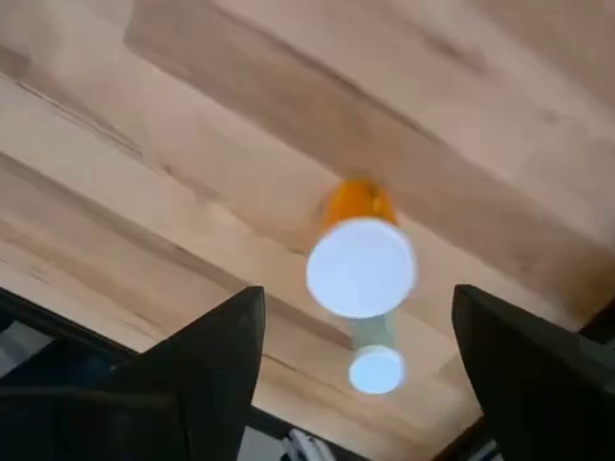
Seen from the camera, the amber bottle @ <360, 261> lies at a depth of 17.1 centimeters.
Along the camera's viewing axis, the spot at <440, 328> is 26.4 centimeters out.
Out of the spot at <411, 144> and the spot at <122, 372>, the one further from the camera is the spot at <411, 144>.
The range from the camera to the spot at <23, 219> is 26.9 centimeters.
The spot at <306, 77> appears at a camera distance of 20.6 centimeters.
When the spot at <500, 88> and the spot at <246, 194> are compared by distance to the camera, the closer is the spot at <500, 88>.
